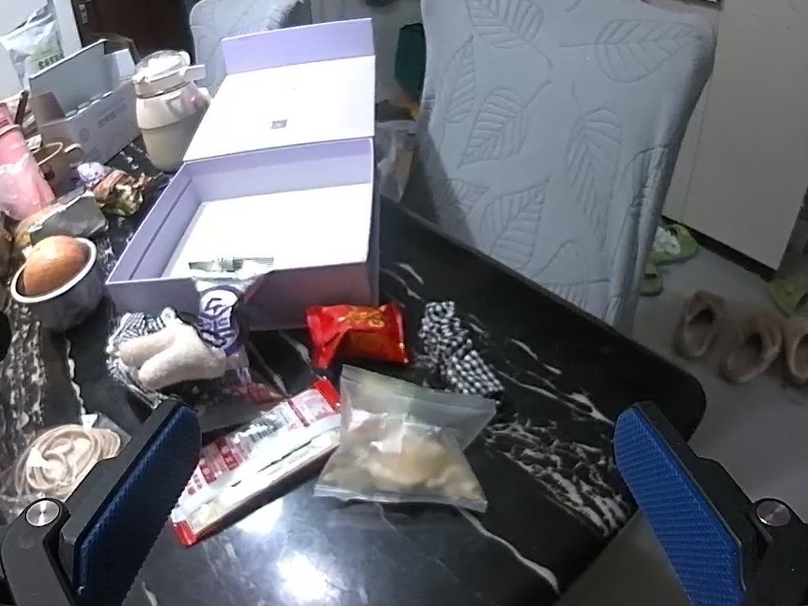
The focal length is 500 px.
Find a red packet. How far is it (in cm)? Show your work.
Position in the image: (357, 332)
Opposite edges: (310, 339), (404, 331)
Span in the image = sqrt((404 - 310)^2 + (339 - 331)^2) = 94 px
Physical span ≈ 6.7 cm
Depth = focal length * physical span / span in the image = 500 * 6.7 / 94 = 35.6 cm
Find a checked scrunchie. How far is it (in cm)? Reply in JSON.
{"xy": [455, 348], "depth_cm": 32.8}
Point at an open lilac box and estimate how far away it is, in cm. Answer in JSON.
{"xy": [255, 230], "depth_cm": 50.4}
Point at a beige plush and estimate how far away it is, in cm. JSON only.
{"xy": [173, 356], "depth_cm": 27.3}
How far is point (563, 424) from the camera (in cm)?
29.9
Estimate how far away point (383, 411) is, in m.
0.266
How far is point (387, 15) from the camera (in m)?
2.199
